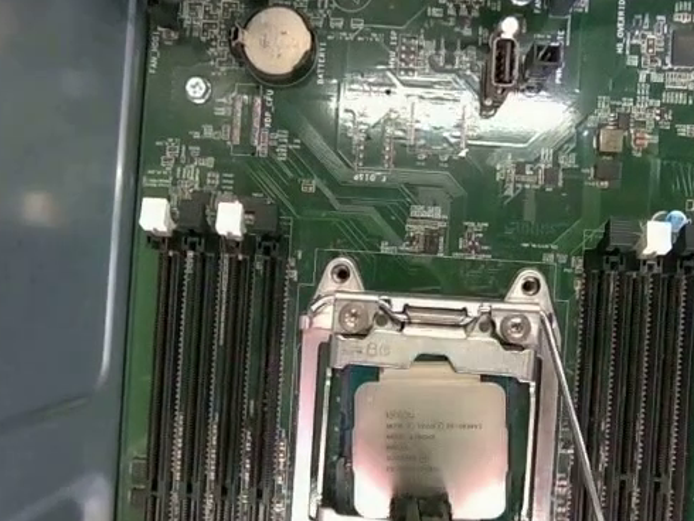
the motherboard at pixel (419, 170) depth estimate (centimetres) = 16.7
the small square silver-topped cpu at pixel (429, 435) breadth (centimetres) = 4.3
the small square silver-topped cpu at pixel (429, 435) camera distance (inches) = 6.0
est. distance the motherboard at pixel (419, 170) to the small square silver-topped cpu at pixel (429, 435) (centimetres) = 7.6
